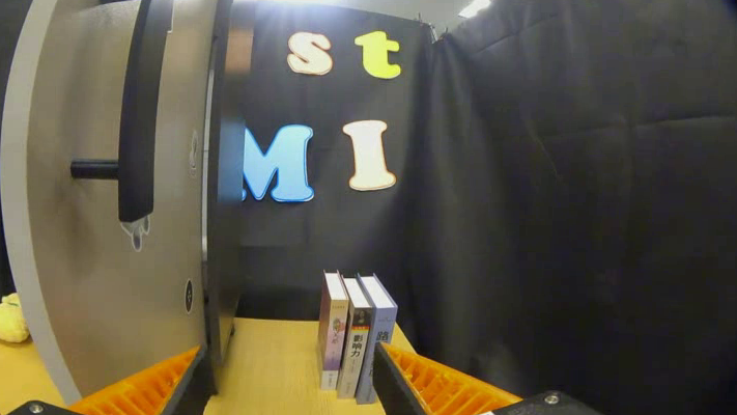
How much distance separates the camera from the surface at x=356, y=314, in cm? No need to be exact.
18 cm.
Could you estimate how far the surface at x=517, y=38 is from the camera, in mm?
About 310 mm.
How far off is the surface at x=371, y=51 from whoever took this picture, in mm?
The depth is 456 mm.
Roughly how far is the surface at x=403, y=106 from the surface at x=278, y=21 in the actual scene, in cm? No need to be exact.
It's about 24 cm.
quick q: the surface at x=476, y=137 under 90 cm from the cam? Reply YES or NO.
YES
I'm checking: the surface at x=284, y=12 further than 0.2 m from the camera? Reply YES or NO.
YES
